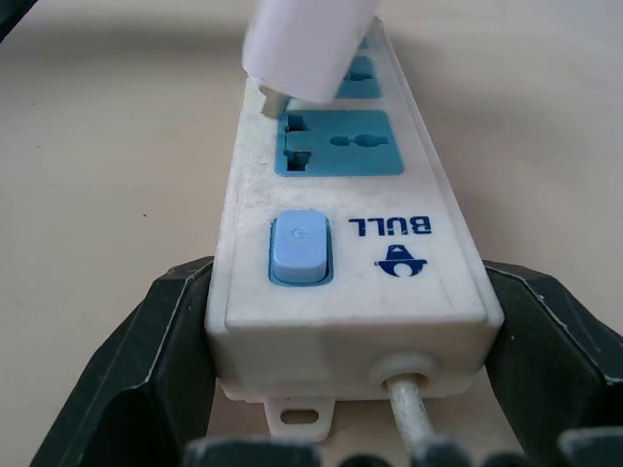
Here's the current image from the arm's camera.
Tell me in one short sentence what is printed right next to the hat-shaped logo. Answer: The word BULL is printed next to the hat-shaped logo.
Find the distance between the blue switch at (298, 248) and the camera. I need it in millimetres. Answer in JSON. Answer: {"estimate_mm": 79}
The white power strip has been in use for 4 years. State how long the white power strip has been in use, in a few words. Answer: 4 years
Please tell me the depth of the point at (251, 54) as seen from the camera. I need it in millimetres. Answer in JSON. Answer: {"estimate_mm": 92}
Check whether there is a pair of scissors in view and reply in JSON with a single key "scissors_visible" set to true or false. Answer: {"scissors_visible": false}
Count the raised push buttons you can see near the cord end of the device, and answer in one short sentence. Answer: There is one raised push button.
